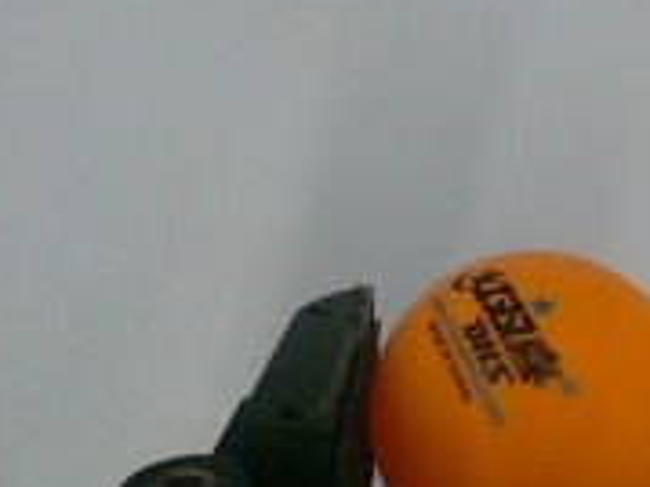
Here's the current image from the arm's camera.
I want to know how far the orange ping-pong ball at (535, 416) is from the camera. about 0.071 metres
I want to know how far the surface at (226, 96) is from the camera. about 0.327 metres
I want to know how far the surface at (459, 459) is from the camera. about 0.073 metres
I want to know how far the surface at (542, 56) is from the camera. about 0.278 metres
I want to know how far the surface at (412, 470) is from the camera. about 0.077 metres
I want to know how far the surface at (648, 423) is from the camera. about 0.071 metres
